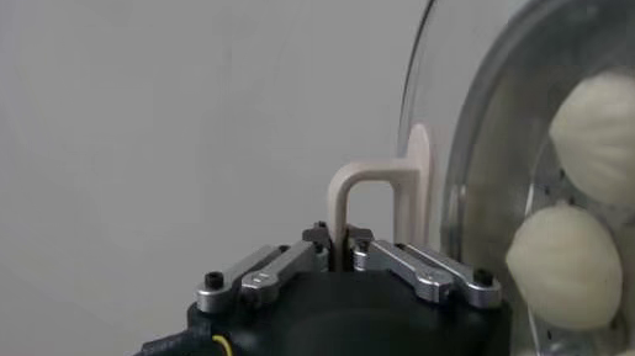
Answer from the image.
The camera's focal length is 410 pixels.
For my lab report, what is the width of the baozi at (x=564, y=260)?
0.062 metres

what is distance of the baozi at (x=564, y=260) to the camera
0.246 metres

